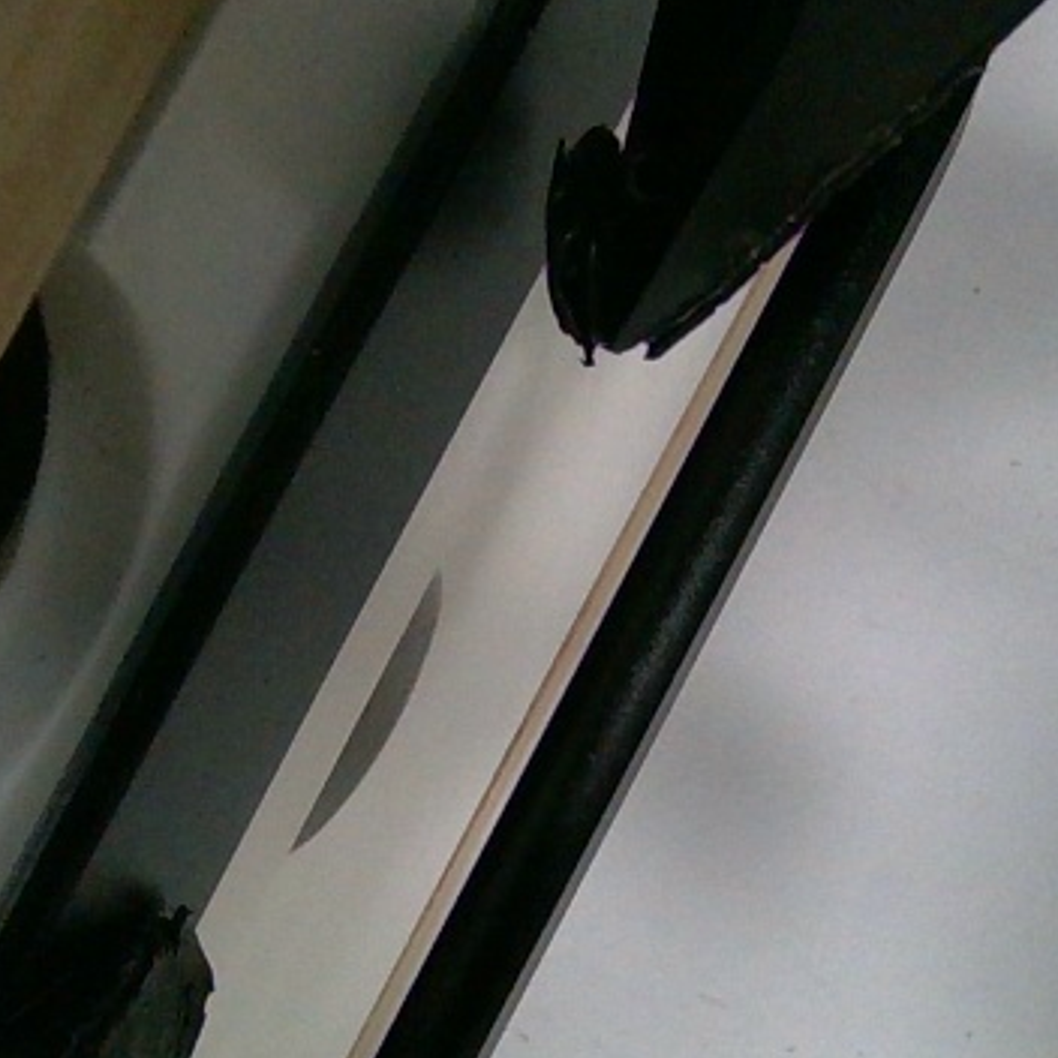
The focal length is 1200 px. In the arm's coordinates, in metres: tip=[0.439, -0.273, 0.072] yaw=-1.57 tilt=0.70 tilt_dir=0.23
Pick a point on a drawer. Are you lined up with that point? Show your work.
Drawer: at (238, 202)
Spot straight below the gripper: (720, 891)
Offset right in the picture ≈ -0.022 m
Offset up in the picture ≈ 0.045 m
Picture right, in the arm's axes = (cos(yaw), sin(yaw)) = (cos(-1.57), sin(-1.57)) = (0.001, -1.000)
Picture up, in the arm's axes = (-sin(yaw), cos(yaw)) = (1.000, 0.001)
Move = offset right × picture right + offset up × picture up = -0.022 × (0.001, -1.000) + 0.045 × (1.000, 0.001) = (0.045, 0.022) m
Goal = tip + move = (0.439, -0.273) + (0.045, 0.022) = (0.484, -0.251) m
Length of the move = √(0.045² + 0.022²) = 0.050 m
Lined up (within 0.02 m)? 0.050 ≥ 0.02, so no
